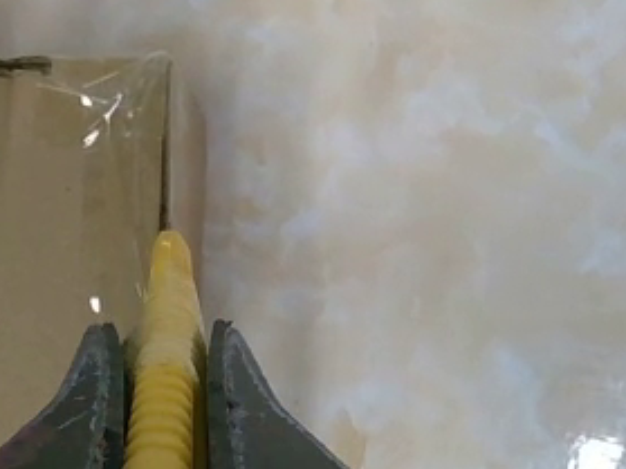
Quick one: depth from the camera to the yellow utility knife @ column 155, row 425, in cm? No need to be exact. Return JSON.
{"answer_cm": 11}
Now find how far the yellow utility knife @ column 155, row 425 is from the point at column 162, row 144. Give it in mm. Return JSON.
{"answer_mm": 114}
